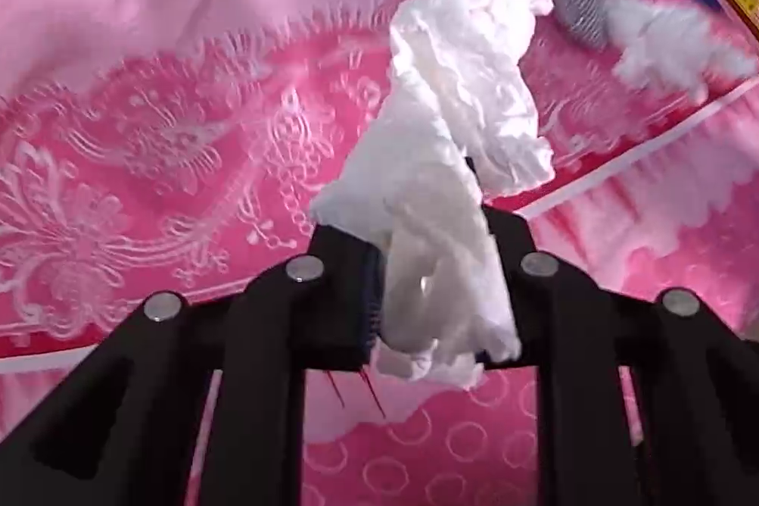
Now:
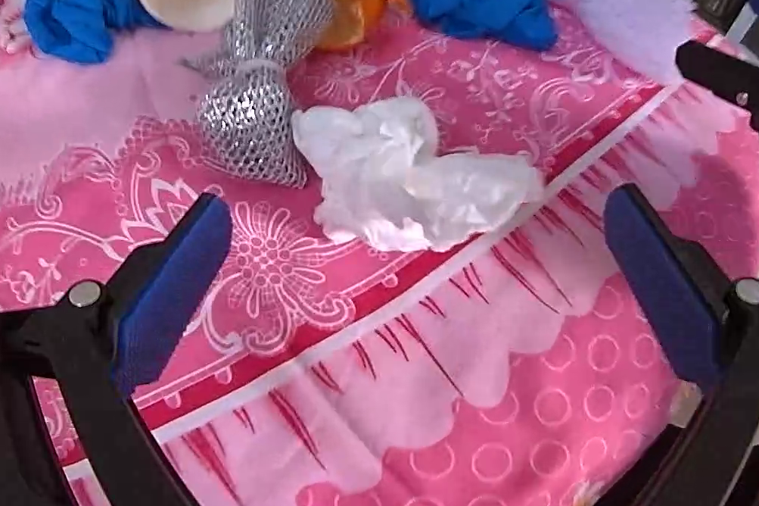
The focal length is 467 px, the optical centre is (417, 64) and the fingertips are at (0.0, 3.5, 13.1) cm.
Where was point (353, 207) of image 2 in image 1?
[657, 64]
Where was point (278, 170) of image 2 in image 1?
[595, 35]
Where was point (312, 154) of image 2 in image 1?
[624, 27]
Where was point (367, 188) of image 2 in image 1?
[669, 53]
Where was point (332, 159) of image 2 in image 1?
[642, 31]
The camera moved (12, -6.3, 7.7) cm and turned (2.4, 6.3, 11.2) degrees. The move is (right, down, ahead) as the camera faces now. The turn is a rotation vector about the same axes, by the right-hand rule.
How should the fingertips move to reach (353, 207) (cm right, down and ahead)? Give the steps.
Match in image 1: (657, 64)
Lens distortion: too large to triangulate
Depth ≈ 14.3 cm
Right of the camera = (x - centre x) × depth / focal length = (353 - 417) × 14.3 / 467 = -2.0 cm
Down from the camera = (y - centre y) × depth / focal length = (207 - 64) × 14.3 / 467 = 4.4 cm
Offset = (right, down, depth) - fingertips = (-2.0, 4.4, 14.3) - (0.0, 3.5, 13.1) = (-2.0, 0.9, 1.2) cm
Between the fingers? maybe
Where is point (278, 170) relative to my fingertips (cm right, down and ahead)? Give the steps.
Match in image 1: (595, 35)
Lens distortion: too large to triangulate
Depth ≈ 17.1 cm
Right of the camera ≈ -5.4 cm
Down from the camera ≈ 4.1 cm
Offset = (right, down, depth) - fingertips = (-5.4, 4.1, 17.1) - (0.0, 3.5, 13.1) = (-5.4, 0.6, 4.0) cm
Between the fingers? no
